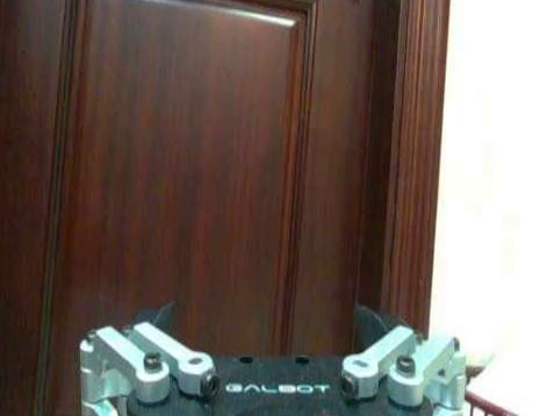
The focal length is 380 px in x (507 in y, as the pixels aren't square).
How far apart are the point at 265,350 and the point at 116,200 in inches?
13.04

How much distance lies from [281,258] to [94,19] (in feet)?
1.498

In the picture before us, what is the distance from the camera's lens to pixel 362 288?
26.98 inches

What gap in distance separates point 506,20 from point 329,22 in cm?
29.9

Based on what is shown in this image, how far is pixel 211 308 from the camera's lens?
672 mm

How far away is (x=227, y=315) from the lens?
67.7 centimetres

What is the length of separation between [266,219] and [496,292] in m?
0.396

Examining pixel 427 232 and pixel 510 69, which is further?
pixel 510 69

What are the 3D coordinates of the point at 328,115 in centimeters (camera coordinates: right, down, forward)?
(9.4, -13.0, 70.8)

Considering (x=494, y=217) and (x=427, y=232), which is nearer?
(x=427, y=232)

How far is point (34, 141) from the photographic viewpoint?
60.0 centimetres

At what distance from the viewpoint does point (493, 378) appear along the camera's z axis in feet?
2.154

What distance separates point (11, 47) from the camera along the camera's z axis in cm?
58.8

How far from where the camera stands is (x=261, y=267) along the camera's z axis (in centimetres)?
68.8

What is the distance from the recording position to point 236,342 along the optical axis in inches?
26.85

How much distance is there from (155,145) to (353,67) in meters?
0.383

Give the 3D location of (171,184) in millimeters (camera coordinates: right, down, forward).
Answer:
(-187, -32, 652)

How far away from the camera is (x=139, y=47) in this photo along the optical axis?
2.088ft

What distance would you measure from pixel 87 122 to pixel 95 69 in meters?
0.071

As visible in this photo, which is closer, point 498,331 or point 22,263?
point 22,263

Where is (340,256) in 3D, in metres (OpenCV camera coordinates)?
(0.117, 0.066, 0.715)
